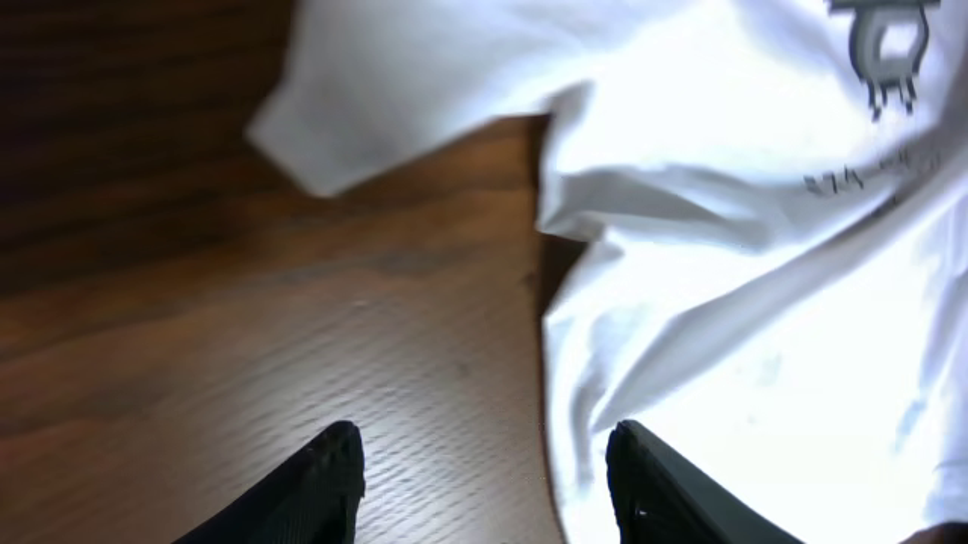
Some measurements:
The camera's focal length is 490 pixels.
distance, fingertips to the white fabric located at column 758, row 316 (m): 0.176
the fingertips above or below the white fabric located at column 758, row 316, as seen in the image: below
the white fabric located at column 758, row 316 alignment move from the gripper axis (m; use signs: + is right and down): 0.123, 0.043
